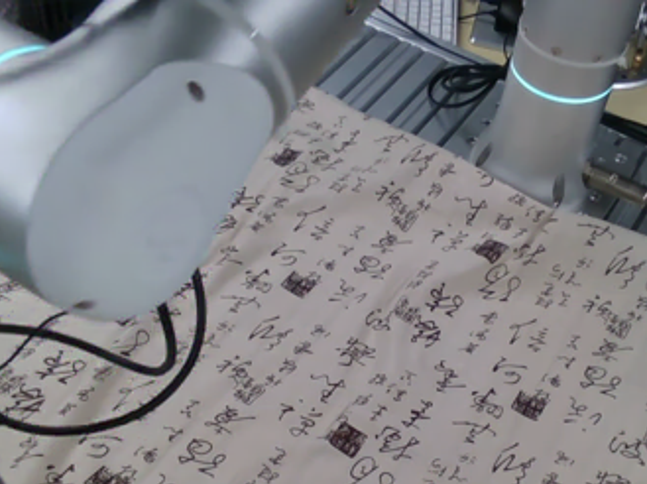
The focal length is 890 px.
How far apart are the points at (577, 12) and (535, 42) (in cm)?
6.2
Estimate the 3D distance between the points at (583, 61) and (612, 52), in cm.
3.5
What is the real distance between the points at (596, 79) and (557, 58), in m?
0.056
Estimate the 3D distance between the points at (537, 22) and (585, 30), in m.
0.055
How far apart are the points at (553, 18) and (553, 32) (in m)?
0.014
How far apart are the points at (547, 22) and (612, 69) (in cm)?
10.0
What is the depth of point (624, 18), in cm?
94.8
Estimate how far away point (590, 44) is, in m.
0.960
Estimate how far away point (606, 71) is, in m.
1.001
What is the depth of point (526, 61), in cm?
101.2
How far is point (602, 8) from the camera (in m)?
0.928
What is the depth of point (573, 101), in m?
1.019
